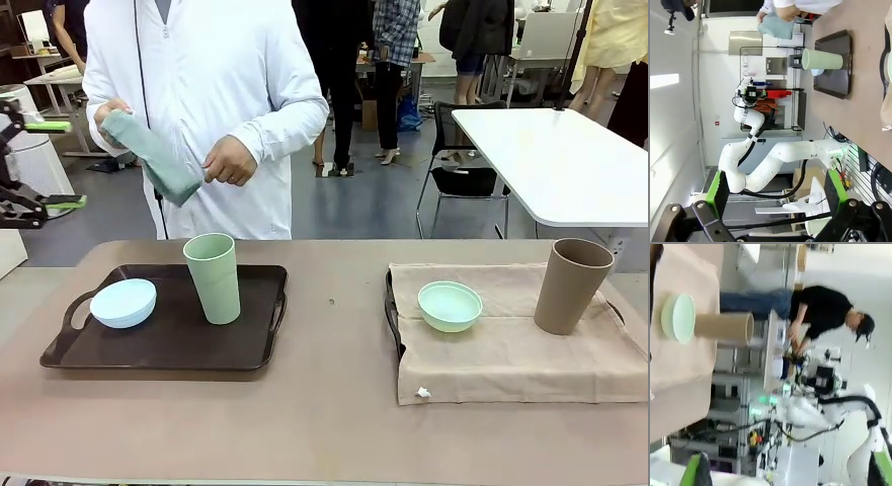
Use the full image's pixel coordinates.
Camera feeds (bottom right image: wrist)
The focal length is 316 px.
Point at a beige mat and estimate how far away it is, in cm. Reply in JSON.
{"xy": [673, 363], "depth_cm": 71.5}
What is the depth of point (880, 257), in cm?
403.7
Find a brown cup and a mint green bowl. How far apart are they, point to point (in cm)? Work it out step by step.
Brown cup: at (725, 326), depth ≈ 82.6 cm
Mint green bowl: at (677, 318), depth ≈ 63.6 cm
Difference across the image ≈ 5.4 cm
Depth difference = 82.6 - 63.6 = 19.0 cm
Straight-line distance = sqrt(difference across the image^2 + depth difference^2) = sqrt(5.4^2 + 19.0^2) = 19.8 cm
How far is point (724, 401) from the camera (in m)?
2.540
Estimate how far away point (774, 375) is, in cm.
238.7
